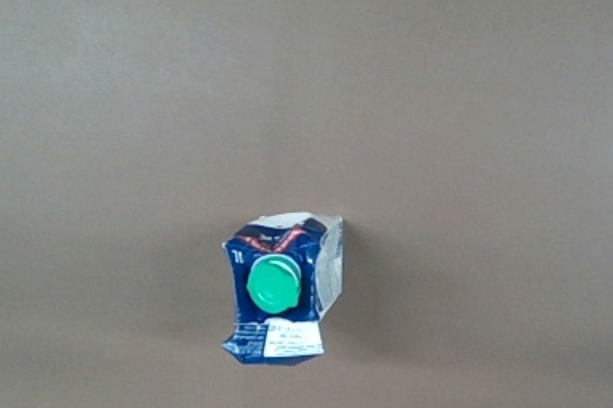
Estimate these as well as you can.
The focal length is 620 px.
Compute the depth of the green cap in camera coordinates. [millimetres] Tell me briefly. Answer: Somewhere near 366 millimeters.
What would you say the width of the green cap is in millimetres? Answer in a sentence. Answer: That'd be about 32 millimeters.
